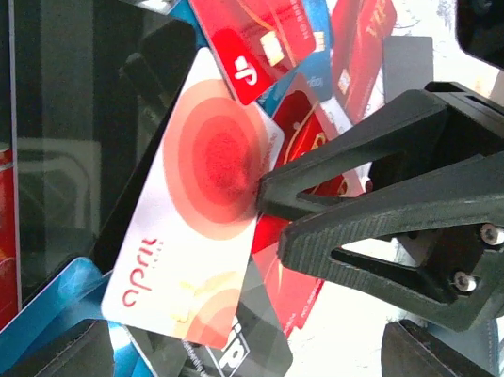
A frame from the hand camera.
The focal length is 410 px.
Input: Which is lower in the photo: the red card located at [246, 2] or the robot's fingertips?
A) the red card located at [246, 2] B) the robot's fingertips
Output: B)
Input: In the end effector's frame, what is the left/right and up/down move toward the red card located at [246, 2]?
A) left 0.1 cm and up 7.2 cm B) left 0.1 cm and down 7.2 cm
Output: A)
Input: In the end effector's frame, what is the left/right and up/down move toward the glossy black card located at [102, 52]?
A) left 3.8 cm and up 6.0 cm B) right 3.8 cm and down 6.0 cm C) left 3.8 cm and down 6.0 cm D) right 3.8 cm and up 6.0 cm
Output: A)
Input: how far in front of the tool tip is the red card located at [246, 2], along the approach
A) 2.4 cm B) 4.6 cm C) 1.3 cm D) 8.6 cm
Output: D)
